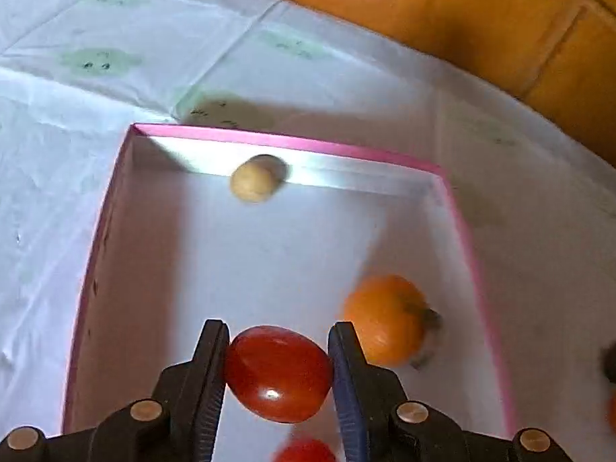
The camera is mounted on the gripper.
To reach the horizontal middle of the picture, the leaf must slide left.
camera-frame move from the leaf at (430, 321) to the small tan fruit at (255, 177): 7.7 centimetres to the left, 6.6 centimetres up and 4.5 centimetres forward
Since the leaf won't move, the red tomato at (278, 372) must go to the right in the image to meet it.
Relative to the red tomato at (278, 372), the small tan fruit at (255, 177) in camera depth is farther.
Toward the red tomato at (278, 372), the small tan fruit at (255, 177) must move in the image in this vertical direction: down.
